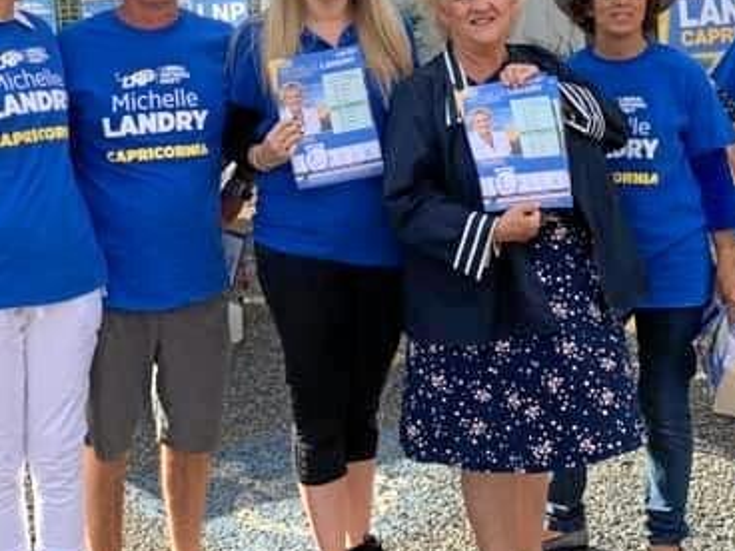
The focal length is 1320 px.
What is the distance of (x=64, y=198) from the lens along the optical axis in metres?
2.89

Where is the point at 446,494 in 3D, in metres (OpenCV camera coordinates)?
(0.25, 0.71, 4.38)

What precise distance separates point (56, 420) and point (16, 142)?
2.10 ft

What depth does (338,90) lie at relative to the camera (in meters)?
3.03

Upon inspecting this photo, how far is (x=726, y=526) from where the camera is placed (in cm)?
405

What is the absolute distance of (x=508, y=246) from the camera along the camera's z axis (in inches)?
117

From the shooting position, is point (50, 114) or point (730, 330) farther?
point (730, 330)

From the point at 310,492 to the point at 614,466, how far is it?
5.19 feet

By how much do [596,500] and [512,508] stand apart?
3.56ft

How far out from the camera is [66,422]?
9.80 feet

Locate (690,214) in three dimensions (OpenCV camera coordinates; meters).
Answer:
(0.79, -0.15, 3.38)

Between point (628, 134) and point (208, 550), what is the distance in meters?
1.75

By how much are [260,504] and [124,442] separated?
1.23 meters

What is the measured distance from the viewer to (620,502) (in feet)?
13.9

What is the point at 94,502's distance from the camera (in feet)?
10.8

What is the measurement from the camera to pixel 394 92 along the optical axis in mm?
3067

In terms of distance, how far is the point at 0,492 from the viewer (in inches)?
117

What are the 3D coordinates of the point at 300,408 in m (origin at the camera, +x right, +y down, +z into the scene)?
(-0.16, 0.32, 3.25)

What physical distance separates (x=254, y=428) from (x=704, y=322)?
217 centimetres

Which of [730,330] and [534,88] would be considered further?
[730,330]
